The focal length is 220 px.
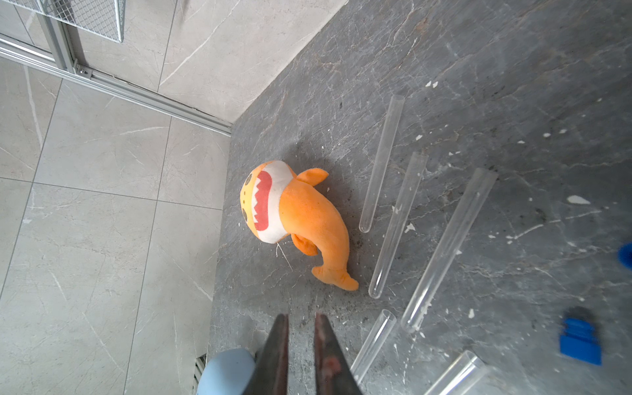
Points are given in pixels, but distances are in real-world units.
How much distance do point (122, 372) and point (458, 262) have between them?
2.601 ft

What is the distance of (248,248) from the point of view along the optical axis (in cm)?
51.9

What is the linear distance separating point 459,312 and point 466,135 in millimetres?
143

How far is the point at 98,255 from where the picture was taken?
1.855 feet

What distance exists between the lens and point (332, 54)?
0.368 m

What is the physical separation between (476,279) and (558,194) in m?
0.077

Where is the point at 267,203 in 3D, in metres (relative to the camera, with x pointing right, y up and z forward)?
(-0.051, -0.007, 0.306)

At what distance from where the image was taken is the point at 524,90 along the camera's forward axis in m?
0.171

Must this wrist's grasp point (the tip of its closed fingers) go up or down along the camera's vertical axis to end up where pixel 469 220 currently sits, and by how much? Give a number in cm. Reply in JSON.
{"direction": "up", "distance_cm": 3.3}

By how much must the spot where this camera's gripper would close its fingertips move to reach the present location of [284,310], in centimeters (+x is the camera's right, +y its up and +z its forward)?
(-3.4, -12.8, 28.1)

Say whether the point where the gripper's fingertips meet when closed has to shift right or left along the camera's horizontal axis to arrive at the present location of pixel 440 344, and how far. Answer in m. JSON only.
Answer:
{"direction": "right", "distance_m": 0.117}

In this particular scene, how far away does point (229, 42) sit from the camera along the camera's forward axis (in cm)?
48.9

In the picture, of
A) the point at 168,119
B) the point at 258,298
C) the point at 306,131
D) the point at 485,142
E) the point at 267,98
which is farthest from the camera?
the point at 168,119

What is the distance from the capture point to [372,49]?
0.299 meters

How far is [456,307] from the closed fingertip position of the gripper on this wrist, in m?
0.160

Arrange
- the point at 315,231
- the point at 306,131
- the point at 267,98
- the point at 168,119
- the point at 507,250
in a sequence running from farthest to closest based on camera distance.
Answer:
the point at 168,119 > the point at 267,98 > the point at 306,131 > the point at 315,231 > the point at 507,250

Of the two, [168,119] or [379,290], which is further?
[168,119]

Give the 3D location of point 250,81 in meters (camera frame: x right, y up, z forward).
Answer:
(-0.142, 0.290, 0.589)

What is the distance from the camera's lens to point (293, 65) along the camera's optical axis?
47.5cm

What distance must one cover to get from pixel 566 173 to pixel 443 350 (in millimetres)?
154

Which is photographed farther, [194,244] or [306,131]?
[194,244]

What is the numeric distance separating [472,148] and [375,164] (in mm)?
96

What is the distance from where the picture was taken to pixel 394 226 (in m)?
0.238

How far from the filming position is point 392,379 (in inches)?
8.59

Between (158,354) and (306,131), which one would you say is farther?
(158,354)

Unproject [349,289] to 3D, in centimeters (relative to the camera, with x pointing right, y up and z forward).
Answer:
(5.4, -10.3, 26.5)

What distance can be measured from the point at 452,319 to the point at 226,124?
798 mm
